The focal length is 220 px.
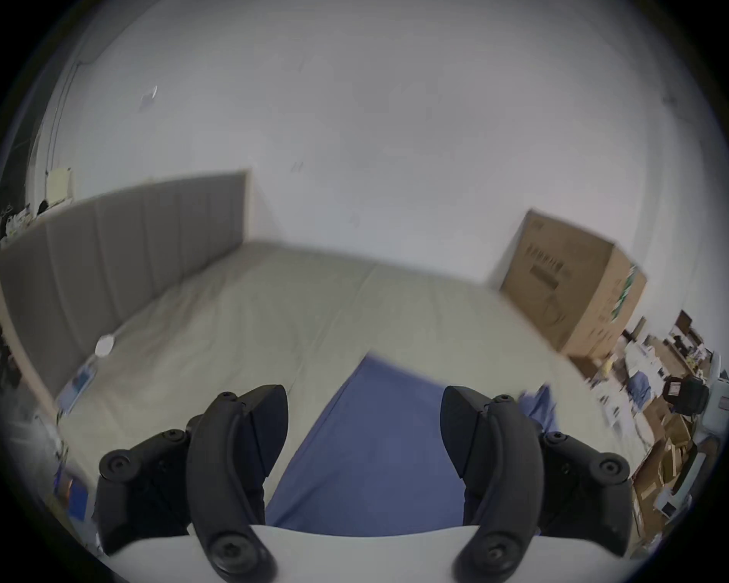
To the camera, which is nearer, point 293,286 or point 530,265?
point 293,286

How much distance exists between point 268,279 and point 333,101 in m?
0.884

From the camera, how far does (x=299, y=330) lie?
0.541 meters

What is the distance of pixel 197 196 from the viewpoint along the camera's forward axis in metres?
0.599

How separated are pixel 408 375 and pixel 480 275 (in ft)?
3.051

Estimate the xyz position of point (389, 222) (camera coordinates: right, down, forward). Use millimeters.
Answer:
(124, -342, 1048)

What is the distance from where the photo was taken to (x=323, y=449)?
0.292 m

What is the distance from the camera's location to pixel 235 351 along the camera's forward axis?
1.408ft

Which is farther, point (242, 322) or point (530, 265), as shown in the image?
point (530, 265)

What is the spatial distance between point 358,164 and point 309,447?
1066 millimetres

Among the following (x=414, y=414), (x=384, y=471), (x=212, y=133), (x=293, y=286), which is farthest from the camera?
(x=212, y=133)

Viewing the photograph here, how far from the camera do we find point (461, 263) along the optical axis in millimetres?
1122

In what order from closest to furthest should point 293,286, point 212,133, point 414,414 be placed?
point 414,414, point 293,286, point 212,133

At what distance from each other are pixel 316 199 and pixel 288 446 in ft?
3.357

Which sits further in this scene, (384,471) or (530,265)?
(530,265)

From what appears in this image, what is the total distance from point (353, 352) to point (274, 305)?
0.284 meters

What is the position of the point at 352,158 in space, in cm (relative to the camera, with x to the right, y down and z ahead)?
(-5.8, -63.1, 91.0)

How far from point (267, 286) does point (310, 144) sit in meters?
0.718

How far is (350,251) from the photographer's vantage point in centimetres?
112.8

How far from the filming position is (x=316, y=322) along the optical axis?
586 millimetres

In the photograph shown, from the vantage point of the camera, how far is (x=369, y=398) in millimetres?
404

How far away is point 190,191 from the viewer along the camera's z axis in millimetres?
558

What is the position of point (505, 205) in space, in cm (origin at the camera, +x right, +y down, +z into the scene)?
(75.2, -46.0, 95.2)
